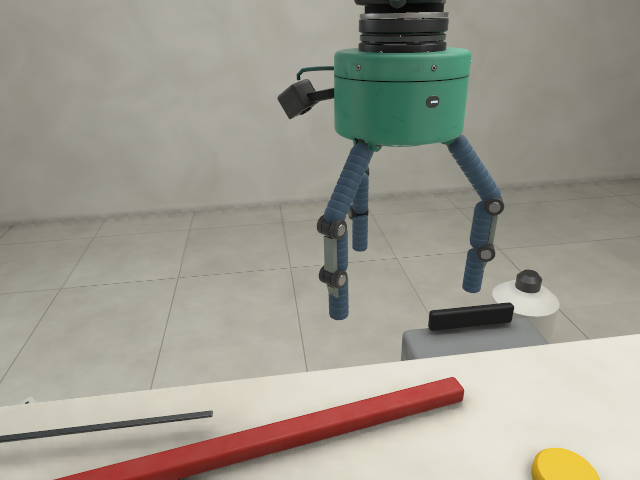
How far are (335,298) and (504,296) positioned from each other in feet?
5.223

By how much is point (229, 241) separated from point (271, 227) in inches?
11.97

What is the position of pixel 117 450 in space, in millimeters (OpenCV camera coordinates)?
(-253, 263, 594)

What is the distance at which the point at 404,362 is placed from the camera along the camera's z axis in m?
0.723

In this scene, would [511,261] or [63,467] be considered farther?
[511,261]

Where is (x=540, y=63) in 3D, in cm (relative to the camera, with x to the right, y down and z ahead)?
(148.3, -118.7, 319.9)

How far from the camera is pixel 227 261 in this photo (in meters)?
2.689

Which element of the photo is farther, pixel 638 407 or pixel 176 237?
pixel 176 237

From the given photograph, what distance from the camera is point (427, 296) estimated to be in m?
2.328

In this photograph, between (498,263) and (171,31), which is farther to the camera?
(171,31)

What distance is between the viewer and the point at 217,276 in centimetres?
254.6

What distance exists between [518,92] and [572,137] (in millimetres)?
587

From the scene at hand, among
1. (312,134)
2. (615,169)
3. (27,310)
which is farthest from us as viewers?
(615,169)

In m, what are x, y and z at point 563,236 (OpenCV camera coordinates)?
(1.464, -0.021, 2.861)

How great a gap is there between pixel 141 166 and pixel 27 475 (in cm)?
281.8

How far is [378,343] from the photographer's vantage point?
2.023 metres

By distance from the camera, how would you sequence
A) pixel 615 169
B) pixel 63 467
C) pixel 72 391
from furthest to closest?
pixel 615 169 > pixel 72 391 > pixel 63 467

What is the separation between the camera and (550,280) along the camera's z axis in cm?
243.0

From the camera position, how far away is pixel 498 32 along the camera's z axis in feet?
10.076

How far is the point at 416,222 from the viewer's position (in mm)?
3087

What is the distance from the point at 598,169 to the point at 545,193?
1.763 ft

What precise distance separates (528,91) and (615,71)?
62.9 centimetres

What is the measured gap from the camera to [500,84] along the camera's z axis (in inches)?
127.03
